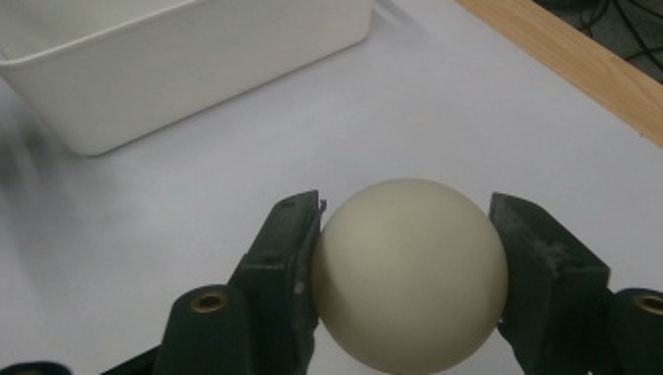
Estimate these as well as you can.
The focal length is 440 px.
the point at (637,255) depth beyond the point at (482,373)	4 cm
the point at (659,75) depth beyond the point at (31,246)	100 cm
the point at (506,45) depth beyond the bin @ (166,63)	10 cm
